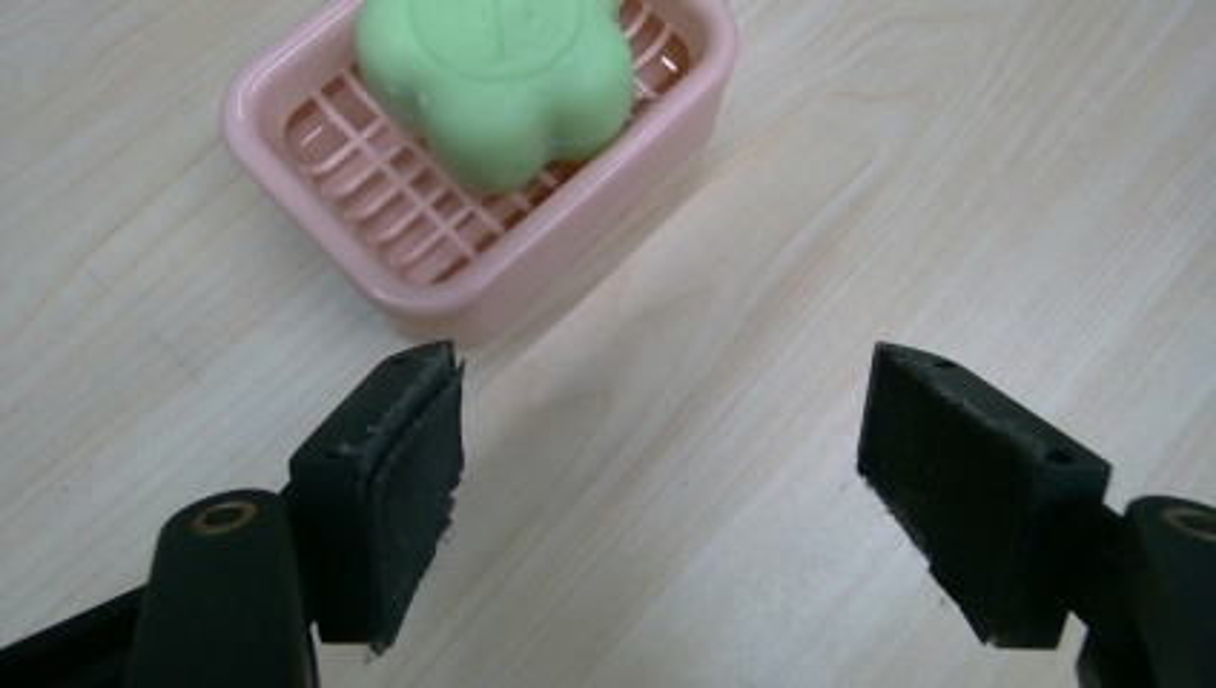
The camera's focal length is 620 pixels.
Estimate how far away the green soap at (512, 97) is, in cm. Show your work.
True size ≈ 6.0 cm
Endpoints: (377, 97), (632, 97)
Size in the image = 632 − 377 = 255 px
Depth = focal length × true size ÷ size in the image = 620 × 6.0 ÷ 255 = 14.6 cm
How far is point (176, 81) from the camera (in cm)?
18.6
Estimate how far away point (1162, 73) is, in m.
0.209
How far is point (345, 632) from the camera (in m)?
0.071
